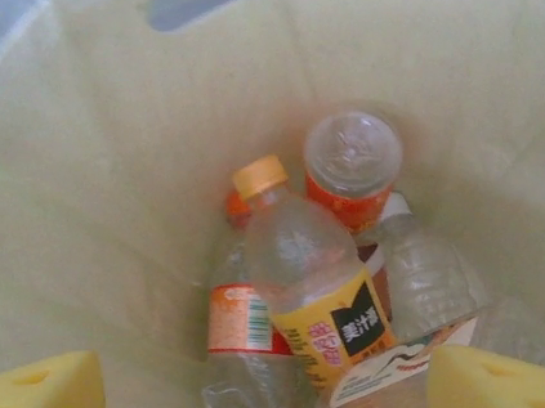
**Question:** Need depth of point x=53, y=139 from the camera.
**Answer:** I'd estimate 0.21 m.

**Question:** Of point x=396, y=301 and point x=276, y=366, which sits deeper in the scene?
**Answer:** That's point x=396, y=301.

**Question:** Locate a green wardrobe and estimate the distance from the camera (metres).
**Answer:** I can't find the green wardrobe in this picture.

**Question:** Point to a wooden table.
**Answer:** I don't see the wooden table anywhere in the frame.

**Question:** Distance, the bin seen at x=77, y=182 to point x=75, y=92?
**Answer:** It comes to 0.04 m.

